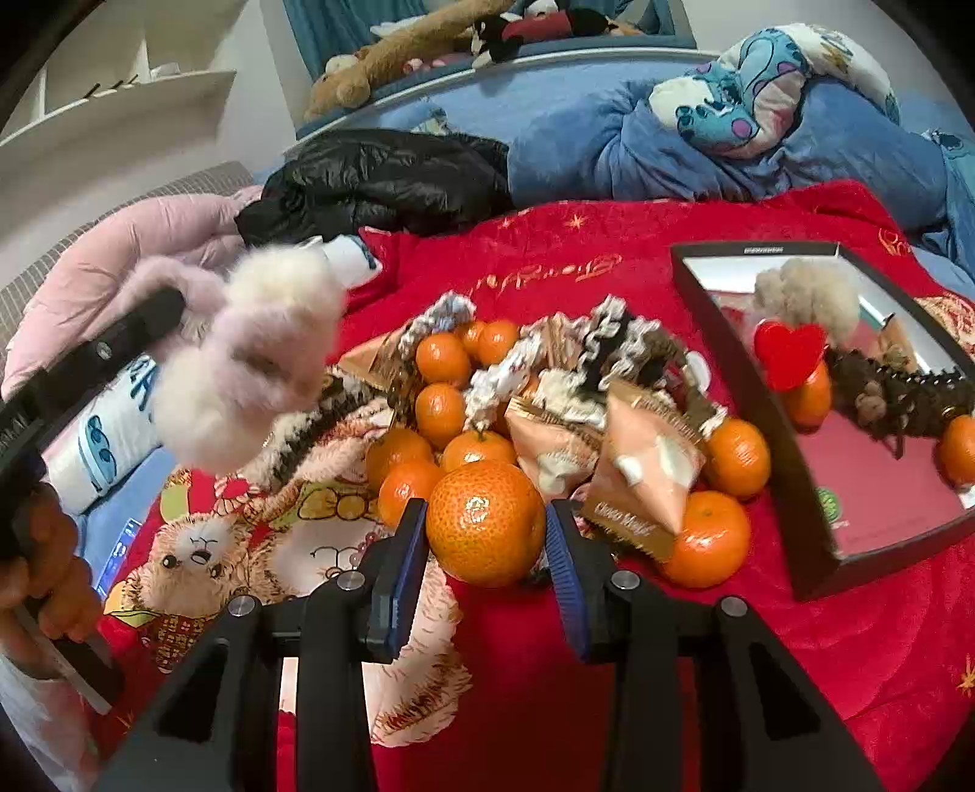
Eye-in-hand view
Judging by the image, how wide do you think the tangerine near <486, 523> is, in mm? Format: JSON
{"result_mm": 36}
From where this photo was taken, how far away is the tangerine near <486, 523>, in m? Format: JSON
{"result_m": 0.102}
